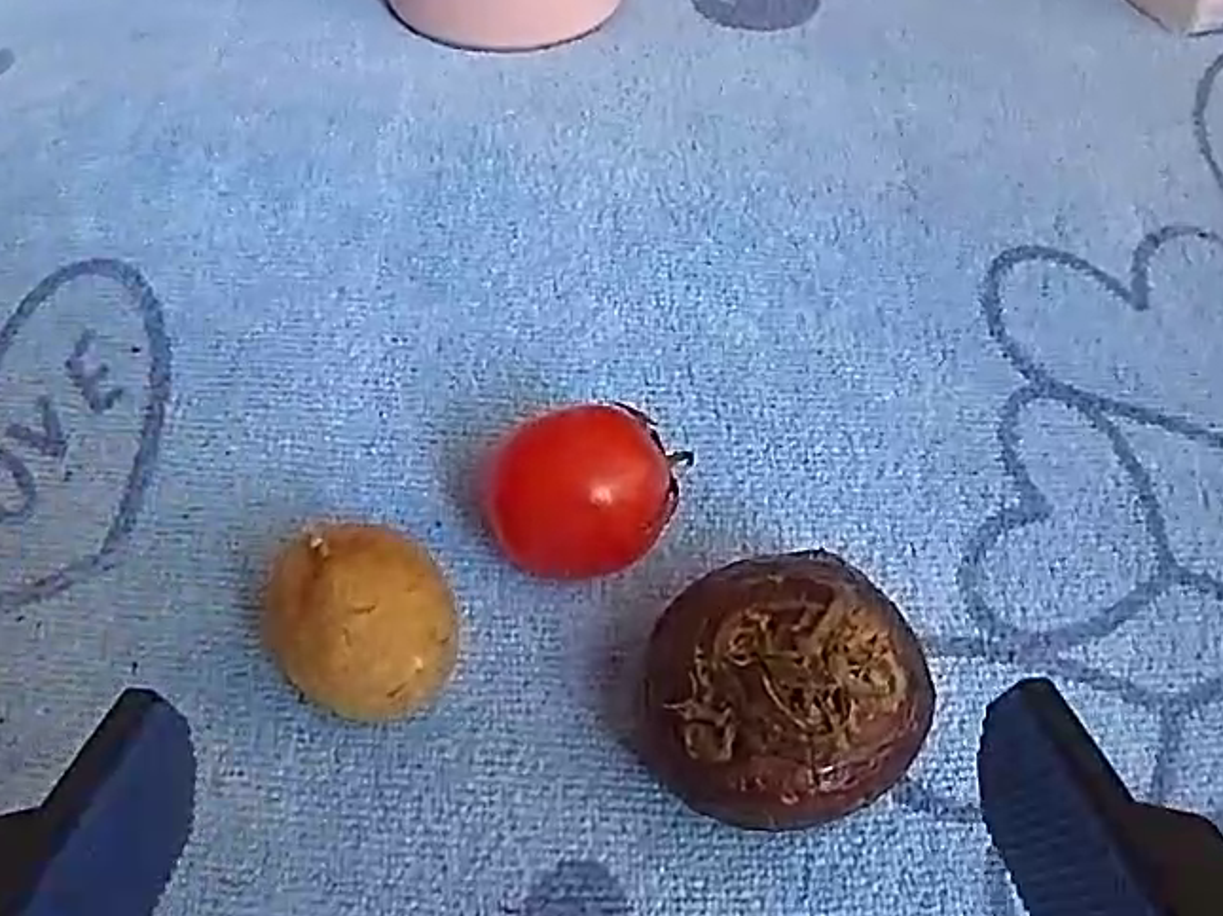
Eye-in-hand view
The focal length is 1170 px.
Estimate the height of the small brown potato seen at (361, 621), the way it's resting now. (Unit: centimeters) 2.1 cm.
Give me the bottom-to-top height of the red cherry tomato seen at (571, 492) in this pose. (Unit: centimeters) 2.1 cm.
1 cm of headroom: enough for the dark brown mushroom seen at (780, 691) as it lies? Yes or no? No.
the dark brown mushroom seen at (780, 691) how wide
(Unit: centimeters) 3.9 cm.
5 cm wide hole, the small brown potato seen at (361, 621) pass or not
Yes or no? Yes.
